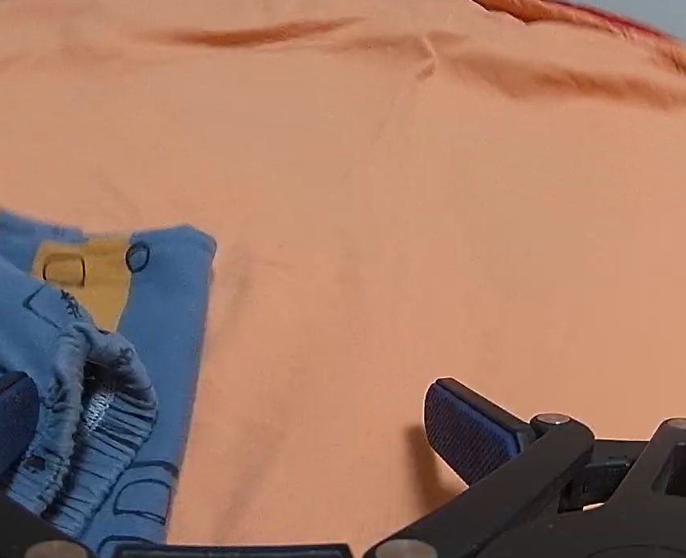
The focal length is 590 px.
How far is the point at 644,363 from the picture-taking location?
0.210 metres

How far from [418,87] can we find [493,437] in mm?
298

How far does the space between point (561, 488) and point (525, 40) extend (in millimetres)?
460

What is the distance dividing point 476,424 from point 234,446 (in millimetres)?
76

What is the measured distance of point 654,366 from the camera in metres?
0.209

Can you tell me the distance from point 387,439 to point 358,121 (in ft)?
0.669

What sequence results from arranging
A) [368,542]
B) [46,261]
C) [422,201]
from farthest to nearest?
[422,201] > [46,261] > [368,542]

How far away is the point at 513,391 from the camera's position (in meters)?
0.194

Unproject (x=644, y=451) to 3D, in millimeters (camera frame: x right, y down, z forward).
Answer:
(50, 28, 87)

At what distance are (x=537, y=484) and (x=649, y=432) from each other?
134 mm

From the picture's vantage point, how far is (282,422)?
17.3cm

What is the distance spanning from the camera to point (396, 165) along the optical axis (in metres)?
0.297

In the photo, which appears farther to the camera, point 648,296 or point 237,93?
point 237,93

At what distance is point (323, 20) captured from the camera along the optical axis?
407mm

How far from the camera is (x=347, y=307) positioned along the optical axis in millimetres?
215

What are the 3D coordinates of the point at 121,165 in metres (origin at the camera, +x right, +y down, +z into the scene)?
(-0.106, -0.055, 0.272)

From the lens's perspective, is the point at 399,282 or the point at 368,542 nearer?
the point at 368,542

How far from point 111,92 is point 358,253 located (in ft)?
0.658

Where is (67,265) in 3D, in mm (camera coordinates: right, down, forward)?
(-96, -4, 195)

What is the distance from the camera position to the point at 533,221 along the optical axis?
10.69 inches

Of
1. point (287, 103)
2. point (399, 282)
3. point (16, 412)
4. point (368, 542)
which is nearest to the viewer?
point (16, 412)

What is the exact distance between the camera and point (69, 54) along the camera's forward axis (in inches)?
14.82

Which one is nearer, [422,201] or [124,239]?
[124,239]
